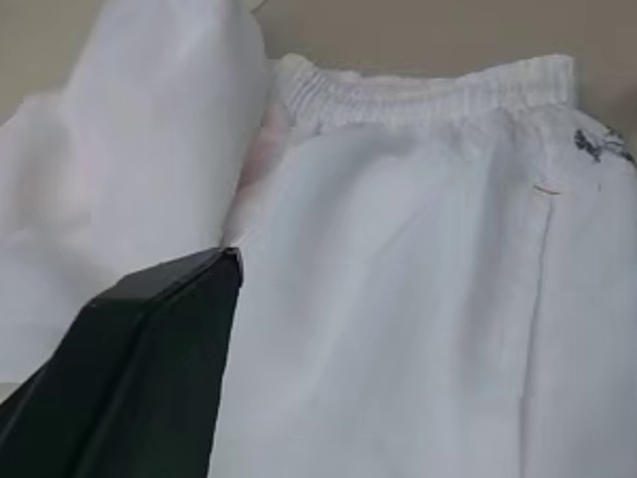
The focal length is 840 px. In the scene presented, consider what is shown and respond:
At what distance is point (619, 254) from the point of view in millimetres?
251

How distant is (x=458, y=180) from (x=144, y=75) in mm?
147

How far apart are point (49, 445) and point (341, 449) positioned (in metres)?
0.170

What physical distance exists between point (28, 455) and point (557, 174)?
0.243 m

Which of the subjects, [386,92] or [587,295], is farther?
[386,92]

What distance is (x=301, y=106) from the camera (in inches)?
13.65

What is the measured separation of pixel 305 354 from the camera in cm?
25.7

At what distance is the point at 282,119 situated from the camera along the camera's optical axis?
1.125ft

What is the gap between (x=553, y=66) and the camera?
31.7 cm

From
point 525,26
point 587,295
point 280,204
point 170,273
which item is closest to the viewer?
point 170,273

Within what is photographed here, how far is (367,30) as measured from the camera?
40.9 centimetres

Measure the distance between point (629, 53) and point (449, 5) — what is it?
0.102 m

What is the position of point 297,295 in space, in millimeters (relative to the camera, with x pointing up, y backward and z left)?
(-18, -275, 6)

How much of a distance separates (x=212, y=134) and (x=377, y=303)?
10.5cm

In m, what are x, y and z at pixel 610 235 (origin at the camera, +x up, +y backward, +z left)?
(0.001, -0.257, -0.093)

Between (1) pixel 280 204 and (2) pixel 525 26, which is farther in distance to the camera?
(2) pixel 525 26

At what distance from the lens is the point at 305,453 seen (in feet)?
0.758

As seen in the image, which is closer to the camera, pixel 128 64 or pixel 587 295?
pixel 587 295

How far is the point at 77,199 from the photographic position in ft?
1.095

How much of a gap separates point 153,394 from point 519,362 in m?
0.174

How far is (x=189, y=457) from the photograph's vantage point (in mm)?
87

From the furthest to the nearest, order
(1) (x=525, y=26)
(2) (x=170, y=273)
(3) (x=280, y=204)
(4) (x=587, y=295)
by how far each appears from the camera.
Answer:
(1) (x=525, y=26)
(3) (x=280, y=204)
(4) (x=587, y=295)
(2) (x=170, y=273)

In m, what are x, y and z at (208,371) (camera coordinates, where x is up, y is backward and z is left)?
(-0.015, -0.095, 0.012)
